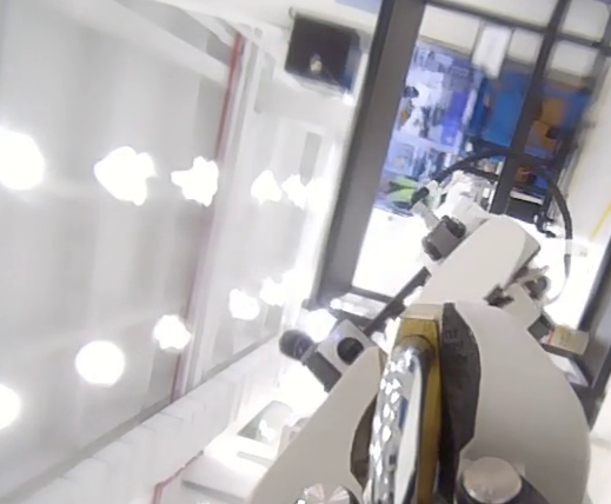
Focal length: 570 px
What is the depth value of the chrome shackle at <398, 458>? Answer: About 0.09 metres
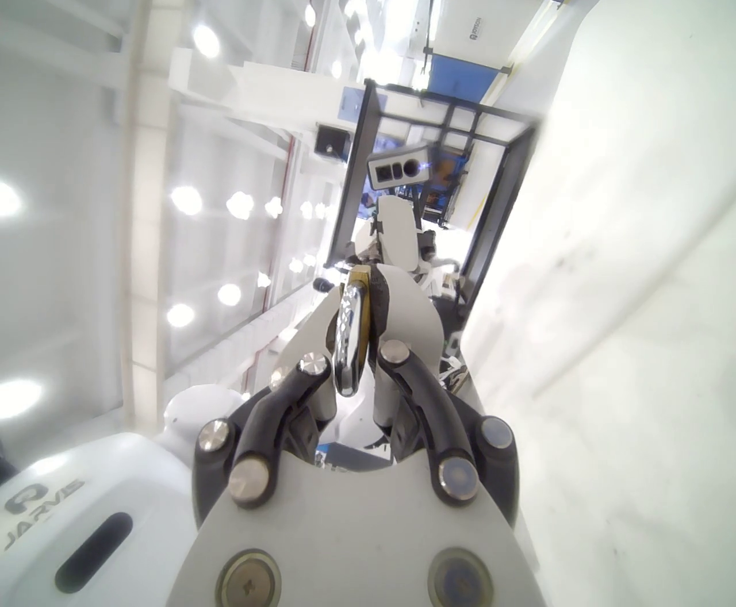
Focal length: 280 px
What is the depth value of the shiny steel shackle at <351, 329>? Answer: About 0.10 metres
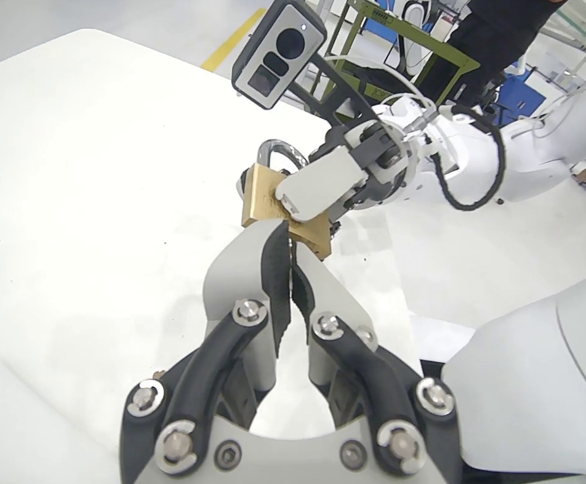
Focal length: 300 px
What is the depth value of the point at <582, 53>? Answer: About 3.97 metres
